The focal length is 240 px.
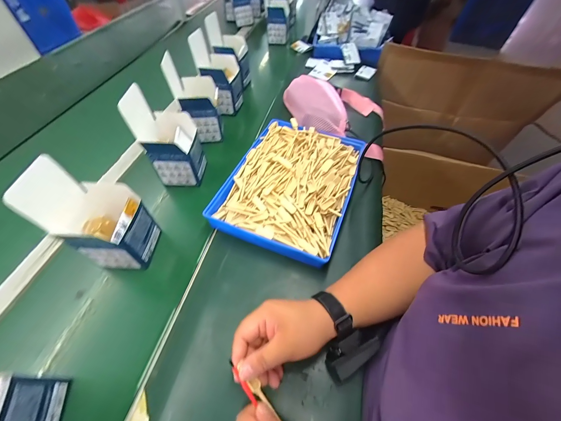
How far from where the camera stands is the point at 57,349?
1.133 feet

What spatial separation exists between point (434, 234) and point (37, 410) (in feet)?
1.693

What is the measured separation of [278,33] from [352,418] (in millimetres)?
1153

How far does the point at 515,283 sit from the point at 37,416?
0.495 meters

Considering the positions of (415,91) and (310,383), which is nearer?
(310,383)

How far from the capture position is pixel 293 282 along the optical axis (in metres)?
0.405

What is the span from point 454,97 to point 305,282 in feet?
2.918

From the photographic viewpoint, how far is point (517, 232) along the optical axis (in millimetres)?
221

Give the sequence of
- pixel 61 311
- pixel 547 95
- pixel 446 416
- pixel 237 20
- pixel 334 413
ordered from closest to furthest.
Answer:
1. pixel 446 416
2. pixel 334 413
3. pixel 61 311
4. pixel 547 95
5. pixel 237 20

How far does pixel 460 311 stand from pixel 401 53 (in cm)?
83.9

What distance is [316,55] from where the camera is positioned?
85.7cm

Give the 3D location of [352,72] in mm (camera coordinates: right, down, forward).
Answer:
(246, -470, 830)

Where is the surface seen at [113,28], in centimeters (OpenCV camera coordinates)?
(-68.0, -74.0, 99.5)

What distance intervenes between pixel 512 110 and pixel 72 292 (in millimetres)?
1377

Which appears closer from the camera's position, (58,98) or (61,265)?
(61,265)

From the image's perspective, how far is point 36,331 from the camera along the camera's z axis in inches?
17.37

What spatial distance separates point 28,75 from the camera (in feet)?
2.539

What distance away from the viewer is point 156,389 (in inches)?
12.45

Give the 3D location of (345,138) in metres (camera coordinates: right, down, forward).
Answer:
(0.148, -0.164, 0.557)

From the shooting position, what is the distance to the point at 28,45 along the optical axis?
1589mm

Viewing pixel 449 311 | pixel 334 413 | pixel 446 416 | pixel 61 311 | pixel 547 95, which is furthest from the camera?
pixel 547 95

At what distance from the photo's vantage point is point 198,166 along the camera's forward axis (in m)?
0.499
